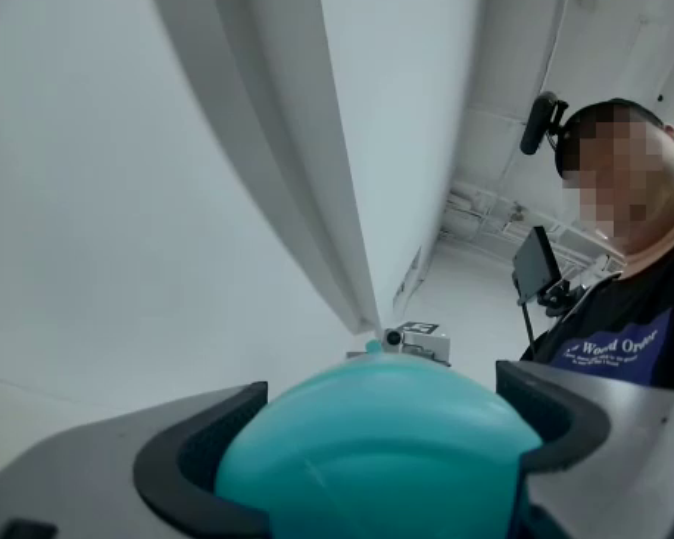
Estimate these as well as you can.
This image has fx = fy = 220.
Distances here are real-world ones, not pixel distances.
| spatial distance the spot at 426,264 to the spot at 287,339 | 2.07 metres |
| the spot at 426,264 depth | 2.50 metres |
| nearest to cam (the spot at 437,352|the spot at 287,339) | the spot at 437,352 |
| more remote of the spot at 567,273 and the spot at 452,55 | the spot at 567,273 |
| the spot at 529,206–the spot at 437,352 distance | 2.47 metres |
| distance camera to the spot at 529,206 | 1.71 metres |
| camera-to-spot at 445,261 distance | 2.64 metres |
